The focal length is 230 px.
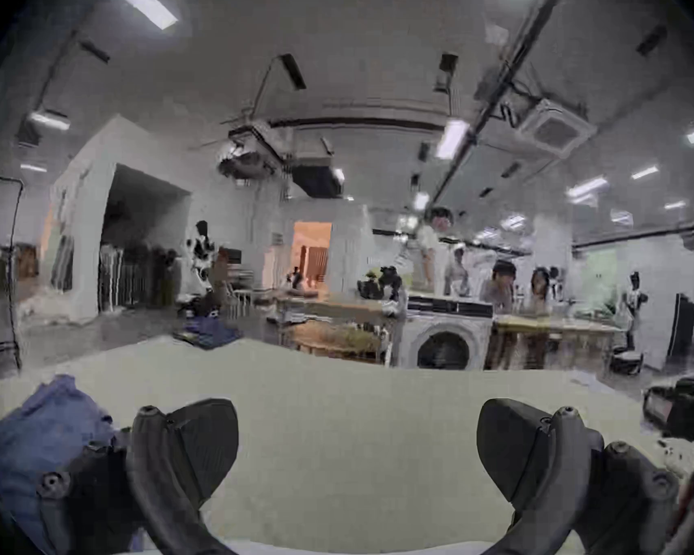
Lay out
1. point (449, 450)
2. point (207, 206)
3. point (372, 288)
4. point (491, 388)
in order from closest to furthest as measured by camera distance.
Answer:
1. point (449, 450)
2. point (491, 388)
3. point (372, 288)
4. point (207, 206)

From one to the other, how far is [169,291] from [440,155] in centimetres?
578.4

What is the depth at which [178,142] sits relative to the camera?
10.677ft

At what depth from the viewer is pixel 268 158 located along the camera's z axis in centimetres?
544.3

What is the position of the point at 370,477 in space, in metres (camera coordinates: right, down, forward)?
(0.036, 0.330, 0.285)

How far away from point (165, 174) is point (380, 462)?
5.017 m

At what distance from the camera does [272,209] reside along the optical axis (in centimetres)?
588.6

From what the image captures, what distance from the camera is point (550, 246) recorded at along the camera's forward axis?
15.529 feet

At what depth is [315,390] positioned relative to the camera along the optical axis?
23.72 inches

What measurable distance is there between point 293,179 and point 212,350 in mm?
5366

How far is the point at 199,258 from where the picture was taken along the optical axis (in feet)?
10.362

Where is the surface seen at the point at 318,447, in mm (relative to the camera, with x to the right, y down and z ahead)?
(-56, 319, 355)

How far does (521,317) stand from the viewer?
154.1 cm

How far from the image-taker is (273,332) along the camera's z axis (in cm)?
333.0

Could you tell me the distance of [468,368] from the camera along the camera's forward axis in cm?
126.8

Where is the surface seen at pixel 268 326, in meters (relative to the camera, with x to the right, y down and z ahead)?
(-1.293, 0.791, 3.601)

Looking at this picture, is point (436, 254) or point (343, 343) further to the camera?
point (436, 254)

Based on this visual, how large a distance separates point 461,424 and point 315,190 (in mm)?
6173

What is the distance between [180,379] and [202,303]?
3.089m

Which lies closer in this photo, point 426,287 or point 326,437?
point 326,437

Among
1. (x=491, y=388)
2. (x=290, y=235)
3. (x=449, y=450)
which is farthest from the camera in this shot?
(x=290, y=235)

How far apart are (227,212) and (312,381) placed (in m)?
5.718

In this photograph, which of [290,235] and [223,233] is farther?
[290,235]
